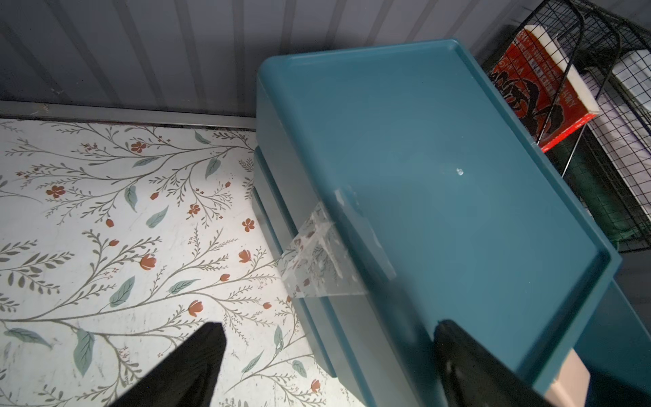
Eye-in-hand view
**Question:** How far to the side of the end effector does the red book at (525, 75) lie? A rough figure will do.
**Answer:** right: 0.28 metres

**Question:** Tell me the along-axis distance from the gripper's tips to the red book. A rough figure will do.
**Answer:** 0.29 metres

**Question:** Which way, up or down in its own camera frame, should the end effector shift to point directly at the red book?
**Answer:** up

